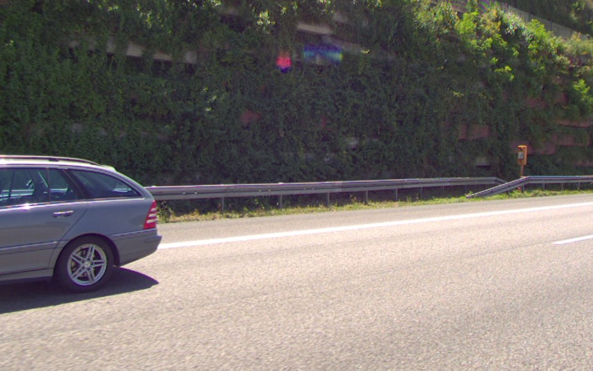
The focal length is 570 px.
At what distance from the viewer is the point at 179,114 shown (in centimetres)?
1653

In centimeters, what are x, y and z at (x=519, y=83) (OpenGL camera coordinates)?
(1205, 530, -3099)

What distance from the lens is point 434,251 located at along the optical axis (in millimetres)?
9148

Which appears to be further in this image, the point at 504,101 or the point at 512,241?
the point at 504,101

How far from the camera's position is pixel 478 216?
14.8 meters

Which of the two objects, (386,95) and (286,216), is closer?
(286,216)

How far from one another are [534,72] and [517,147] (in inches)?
215

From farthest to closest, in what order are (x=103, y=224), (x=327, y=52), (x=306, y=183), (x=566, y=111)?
(x=566, y=111), (x=327, y=52), (x=306, y=183), (x=103, y=224)

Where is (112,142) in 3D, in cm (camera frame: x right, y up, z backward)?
(-516, 116, -1585)

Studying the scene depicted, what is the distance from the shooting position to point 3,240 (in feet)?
18.4

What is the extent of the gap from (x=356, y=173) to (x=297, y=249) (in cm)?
1296

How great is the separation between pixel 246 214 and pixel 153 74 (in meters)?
5.59

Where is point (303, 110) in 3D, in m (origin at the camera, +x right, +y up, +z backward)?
(0.23, 2.56, -20.25)

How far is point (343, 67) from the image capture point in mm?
22205

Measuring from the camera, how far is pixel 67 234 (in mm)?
6063

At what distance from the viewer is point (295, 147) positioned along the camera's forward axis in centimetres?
2018

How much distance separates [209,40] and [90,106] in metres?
4.59

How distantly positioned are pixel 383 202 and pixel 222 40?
7.46 meters

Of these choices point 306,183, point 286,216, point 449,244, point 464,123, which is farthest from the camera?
point 464,123

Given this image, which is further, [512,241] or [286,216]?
[286,216]

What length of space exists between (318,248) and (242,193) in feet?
18.9

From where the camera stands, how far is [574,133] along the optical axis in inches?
1403

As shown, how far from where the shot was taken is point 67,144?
579 inches
